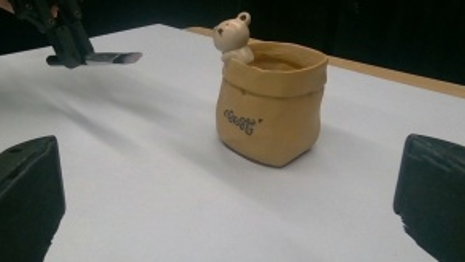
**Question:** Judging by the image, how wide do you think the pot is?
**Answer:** 3.0 inches

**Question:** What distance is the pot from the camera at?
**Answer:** 9.5 inches

